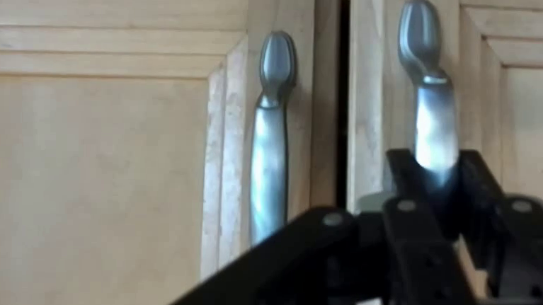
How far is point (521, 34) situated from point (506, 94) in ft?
0.085

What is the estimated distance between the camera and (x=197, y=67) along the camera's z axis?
226 mm

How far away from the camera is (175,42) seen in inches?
8.86

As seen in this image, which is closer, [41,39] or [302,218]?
[302,218]

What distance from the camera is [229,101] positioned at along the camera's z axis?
221mm

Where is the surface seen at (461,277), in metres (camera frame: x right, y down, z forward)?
(0.034, 0.023, 0.090)

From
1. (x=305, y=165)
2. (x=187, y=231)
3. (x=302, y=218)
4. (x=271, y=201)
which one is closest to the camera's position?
(x=302, y=218)

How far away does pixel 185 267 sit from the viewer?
22.3 cm

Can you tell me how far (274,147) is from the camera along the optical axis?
0.603ft

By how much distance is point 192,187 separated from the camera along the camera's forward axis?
0.227 metres

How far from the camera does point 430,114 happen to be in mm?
167

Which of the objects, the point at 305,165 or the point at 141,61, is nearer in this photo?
the point at 305,165

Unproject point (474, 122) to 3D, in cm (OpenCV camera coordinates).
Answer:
(8.1, -1.2, 19.9)

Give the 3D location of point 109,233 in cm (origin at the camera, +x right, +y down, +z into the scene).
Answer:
(-6.7, 3.4, 23.0)

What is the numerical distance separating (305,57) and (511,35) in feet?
0.284

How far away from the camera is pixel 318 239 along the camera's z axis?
111 mm

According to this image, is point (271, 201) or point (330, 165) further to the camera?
point (330, 165)

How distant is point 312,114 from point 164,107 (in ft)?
0.217

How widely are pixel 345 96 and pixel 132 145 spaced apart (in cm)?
9.4

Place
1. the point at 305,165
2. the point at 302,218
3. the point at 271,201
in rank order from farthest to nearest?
1. the point at 305,165
2. the point at 271,201
3. the point at 302,218

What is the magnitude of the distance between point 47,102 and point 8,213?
0.162ft

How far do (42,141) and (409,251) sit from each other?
0.616 feet

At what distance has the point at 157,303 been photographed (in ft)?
0.734
